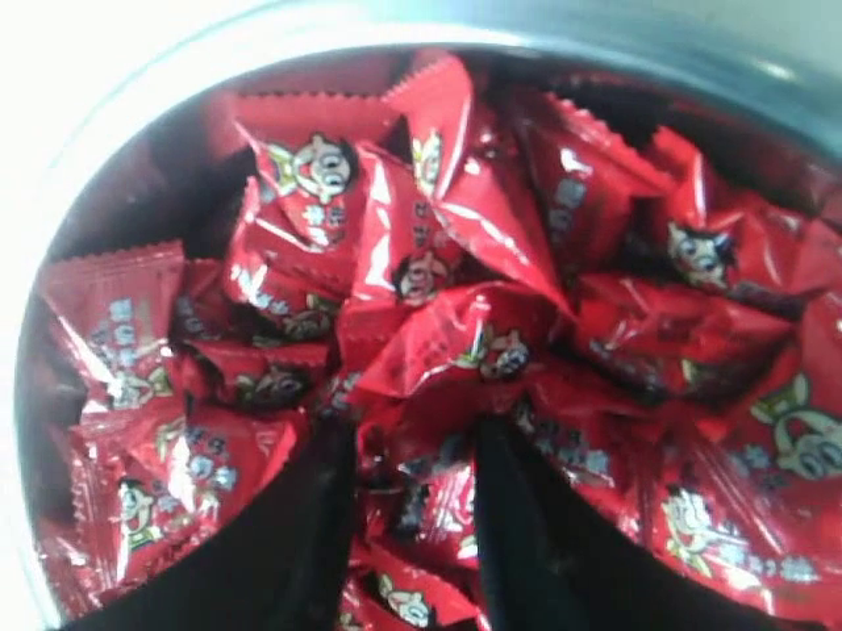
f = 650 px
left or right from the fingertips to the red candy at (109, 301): Left.
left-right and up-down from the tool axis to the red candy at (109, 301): Left: 65 mm / up: 20 mm.
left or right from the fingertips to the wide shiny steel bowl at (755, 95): Right.
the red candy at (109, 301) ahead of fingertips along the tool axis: 30 mm.
